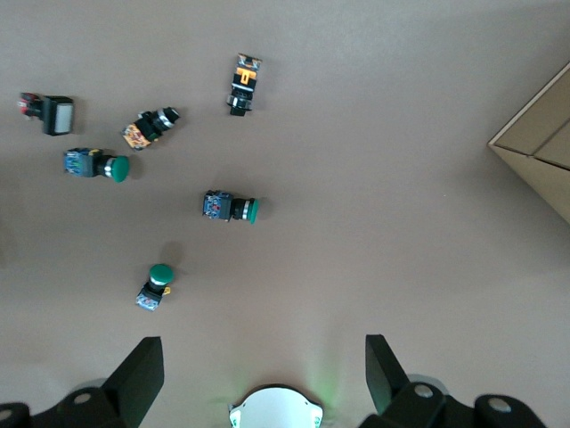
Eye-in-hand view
The cardboard box located at <533, 143> lies ahead of the gripper tips, along the gripper axis, by 10.8 inches.
The horizontal and vertical correction to target the cardboard box located at <533, 143> is 12.6 inches to the right and 4.7 inches up.
